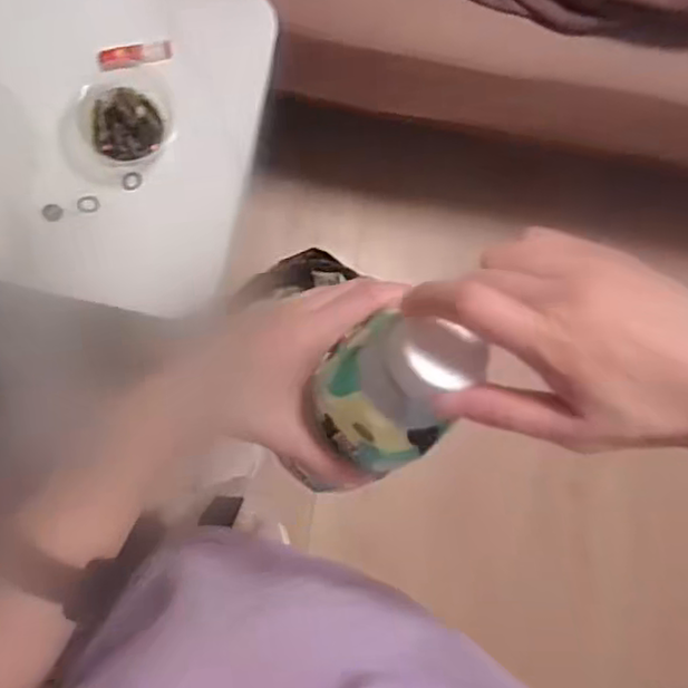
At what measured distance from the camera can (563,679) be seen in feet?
4.265

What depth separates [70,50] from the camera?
0.784 m

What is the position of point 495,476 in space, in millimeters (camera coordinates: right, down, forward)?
(245, 228, 1369)

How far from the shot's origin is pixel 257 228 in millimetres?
1375

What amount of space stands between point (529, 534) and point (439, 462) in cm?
18.9

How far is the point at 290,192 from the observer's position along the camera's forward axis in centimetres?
135.5

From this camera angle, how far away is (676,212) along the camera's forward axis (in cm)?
156.7

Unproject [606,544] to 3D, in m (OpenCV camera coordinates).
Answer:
(0.436, 0.348, 1.408)

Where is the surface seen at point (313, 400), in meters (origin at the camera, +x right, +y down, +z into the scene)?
(-0.020, 0.029, 0.388)

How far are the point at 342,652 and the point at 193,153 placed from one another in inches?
23.31

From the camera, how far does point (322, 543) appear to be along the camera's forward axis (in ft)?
4.241

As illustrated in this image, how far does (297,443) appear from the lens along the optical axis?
391 millimetres

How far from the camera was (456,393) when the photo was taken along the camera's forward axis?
1.074 feet

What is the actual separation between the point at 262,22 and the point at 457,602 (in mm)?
986

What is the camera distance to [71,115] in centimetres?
77.6
